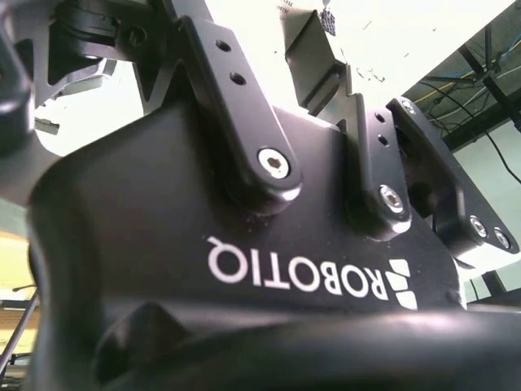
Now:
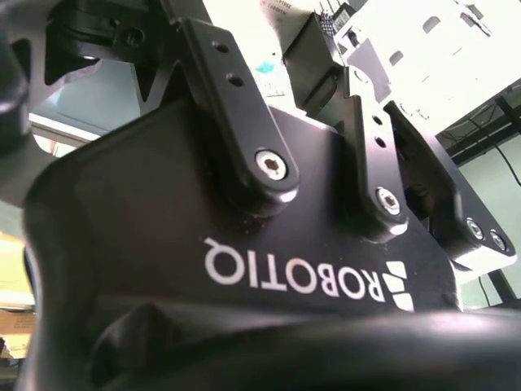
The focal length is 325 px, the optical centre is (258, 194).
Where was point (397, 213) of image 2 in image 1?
moved
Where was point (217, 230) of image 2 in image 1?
moved
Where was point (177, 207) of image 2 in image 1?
moved
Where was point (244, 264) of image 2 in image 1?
moved
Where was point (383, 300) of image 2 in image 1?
moved
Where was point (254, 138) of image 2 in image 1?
moved
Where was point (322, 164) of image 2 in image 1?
moved
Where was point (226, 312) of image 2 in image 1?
moved
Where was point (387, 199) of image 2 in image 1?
moved
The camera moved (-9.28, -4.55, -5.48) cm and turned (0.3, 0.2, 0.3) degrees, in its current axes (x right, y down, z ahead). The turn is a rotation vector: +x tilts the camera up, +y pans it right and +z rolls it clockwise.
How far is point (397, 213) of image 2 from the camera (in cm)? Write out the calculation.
Match in image 1: it moved, so can't triangulate
Depth ≈ 8.8 cm
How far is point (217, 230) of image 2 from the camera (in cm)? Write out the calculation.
Match in image 1: it moved, so can't triangulate
Depth ≈ 6.9 cm
